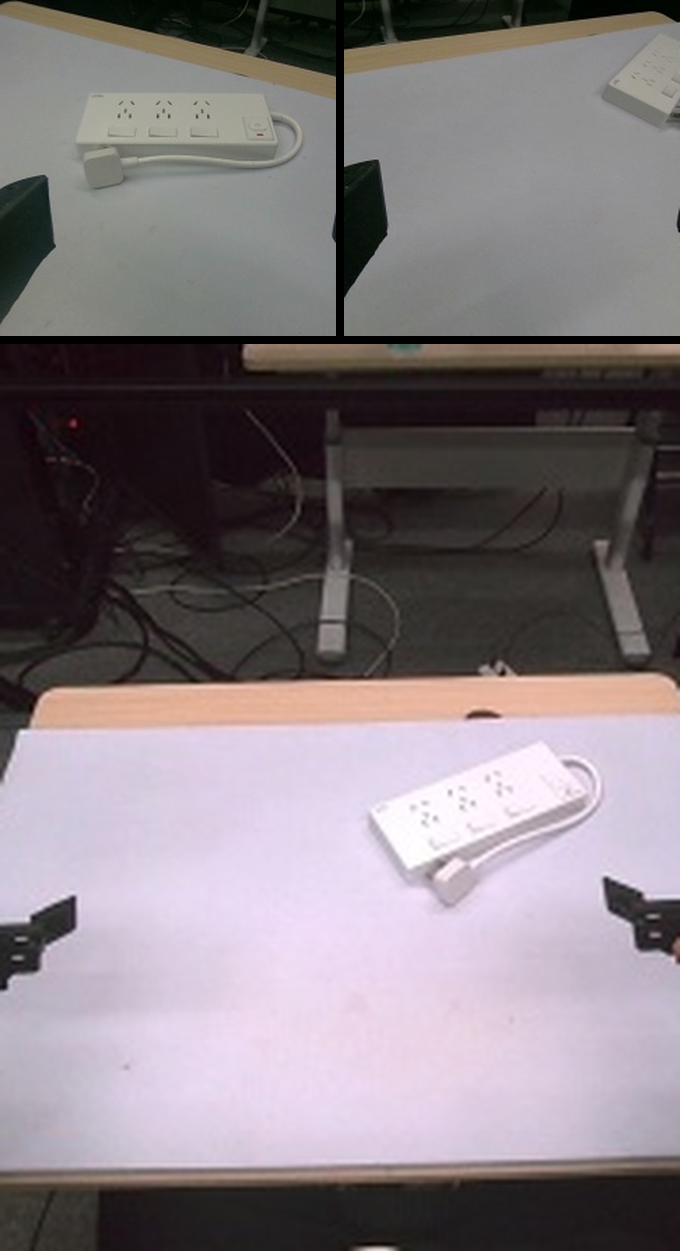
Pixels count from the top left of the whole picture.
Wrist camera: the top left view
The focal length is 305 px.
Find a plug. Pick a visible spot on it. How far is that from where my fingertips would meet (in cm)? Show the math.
Where the fingertips would meet: at (187, 191), depth ≈ 11.2 cm
Plug: at (103, 165), depth ≈ 29.4 cm
Forward = object depth - fingertip depth = 29.4 - 11.2 = 18.2 cm
Right of the fingertips ≈ -6.7 cm
Down from the fingertips ≈ -1.1 cm
Distance = sqrt(forward^2 + right^2 + down^2) = sqrt(18.2^2 + (-6.7)^2 + (-1.1)^2) = 19.4 cm
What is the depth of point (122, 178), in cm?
30.6
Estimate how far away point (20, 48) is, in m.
0.49
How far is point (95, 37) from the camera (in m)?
0.55
